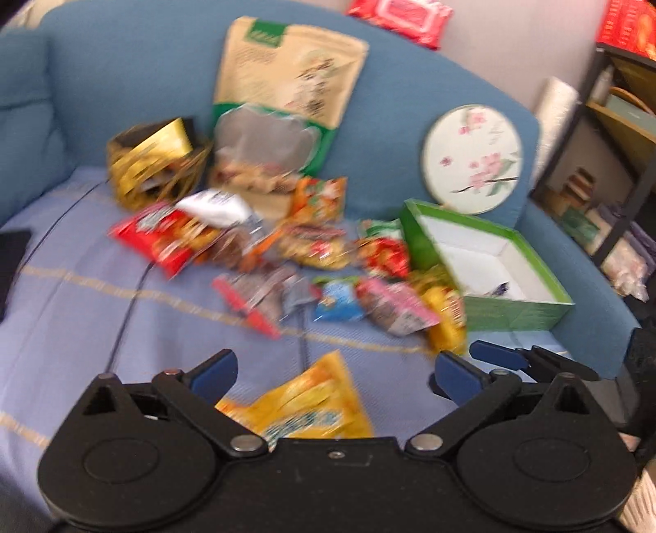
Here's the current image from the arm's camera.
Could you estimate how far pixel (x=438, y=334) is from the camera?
312 mm.
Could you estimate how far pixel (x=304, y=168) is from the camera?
408 mm.
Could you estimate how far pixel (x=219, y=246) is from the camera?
300 mm.
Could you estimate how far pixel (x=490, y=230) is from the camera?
537 mm.
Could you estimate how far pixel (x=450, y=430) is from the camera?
63 mm.
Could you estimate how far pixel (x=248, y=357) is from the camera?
242 mm.
